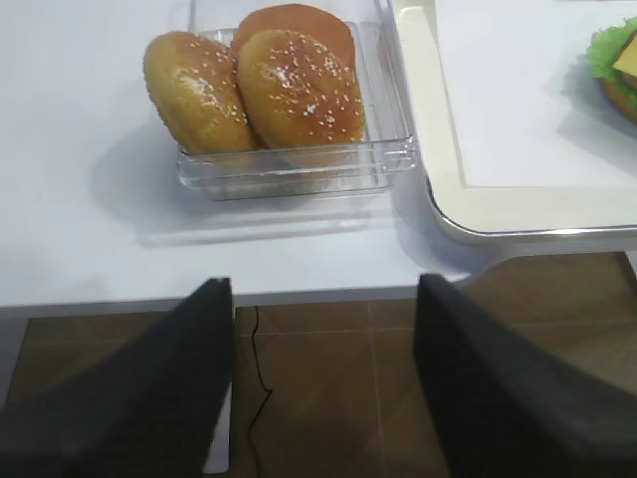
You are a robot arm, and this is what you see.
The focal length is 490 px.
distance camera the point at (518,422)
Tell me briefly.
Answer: Seen from the camera, the point at (518,422) lies at a depth of 6.6 centimetres.
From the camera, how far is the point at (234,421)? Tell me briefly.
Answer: The distance from the camera to the point at (234,421) is 94.9 centimetres.
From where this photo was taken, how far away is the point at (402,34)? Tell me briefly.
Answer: The point at (402,34) sits 39.8 centimetres from the camera.
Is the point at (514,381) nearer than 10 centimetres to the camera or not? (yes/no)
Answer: yes
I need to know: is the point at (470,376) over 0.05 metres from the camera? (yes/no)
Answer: yes
